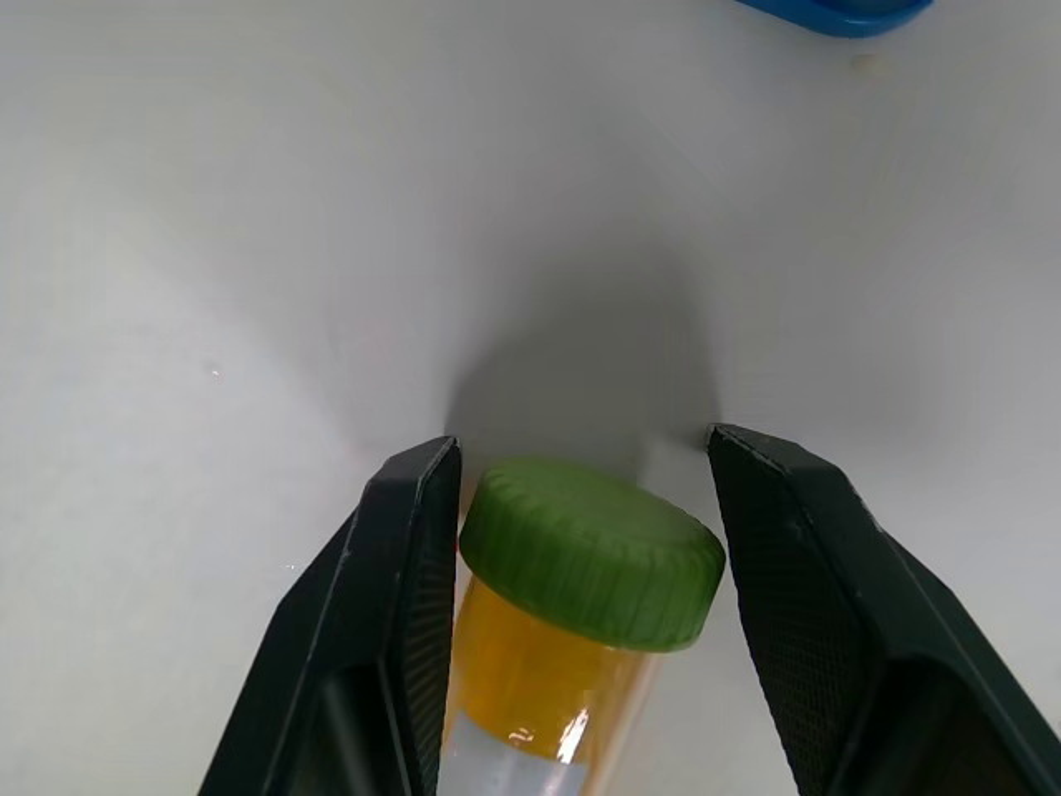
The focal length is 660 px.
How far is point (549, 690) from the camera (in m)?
0.086
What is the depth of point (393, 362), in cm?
10.1
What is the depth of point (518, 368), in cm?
10.1
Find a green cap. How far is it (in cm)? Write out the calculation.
Pixel: (576, 546)
Edges: (469, 508), (712, 599)
Span in the image = sqrt((712 - 469)**2 + (599 - 508)**2) = 259 px
Actual span ~ 3.4 cm
Distance = focal length * actual span / span in the image = 660 * 3.4 / 259 = 8.7 cm
